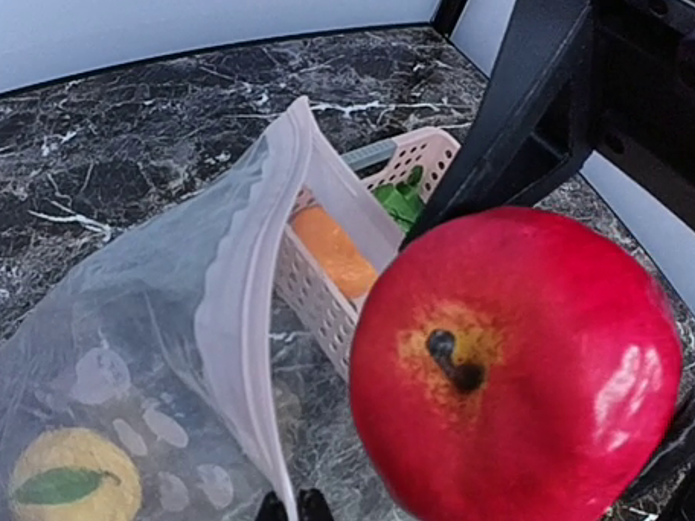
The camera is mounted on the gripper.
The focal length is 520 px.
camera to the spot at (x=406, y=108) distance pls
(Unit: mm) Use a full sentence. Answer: The estimated depth of the spot at (x=406, y=108) from the camera is 631 mm.
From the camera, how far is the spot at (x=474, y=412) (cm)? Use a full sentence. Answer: The spot at (x=474, y=412) lies at roughly 9.1 cm from the camera.
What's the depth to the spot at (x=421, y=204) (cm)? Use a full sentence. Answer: Along the camera's viewing axis, the spot at (x=421, y=204) is 50.0 cm out.
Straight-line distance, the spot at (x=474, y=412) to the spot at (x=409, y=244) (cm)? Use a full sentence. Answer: The distance separating the spot at (x=474, y=412) and the spot at (x=409, y=244) is roughly 4.3 cm.
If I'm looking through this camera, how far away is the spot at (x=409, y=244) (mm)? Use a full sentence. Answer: The spot at (x=409, y=244) is at a depth of 119 mm.
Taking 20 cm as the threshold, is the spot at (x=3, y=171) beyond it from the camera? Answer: Yes
